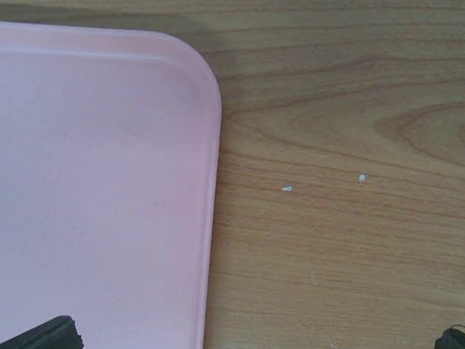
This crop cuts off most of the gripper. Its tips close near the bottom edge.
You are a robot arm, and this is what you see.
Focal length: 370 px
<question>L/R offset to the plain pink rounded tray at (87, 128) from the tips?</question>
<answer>left: 8.4 cm</answer>
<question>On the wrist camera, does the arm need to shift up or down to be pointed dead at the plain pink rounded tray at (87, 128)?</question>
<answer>up</answer>
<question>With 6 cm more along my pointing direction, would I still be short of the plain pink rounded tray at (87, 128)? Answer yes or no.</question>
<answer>yes</answer>
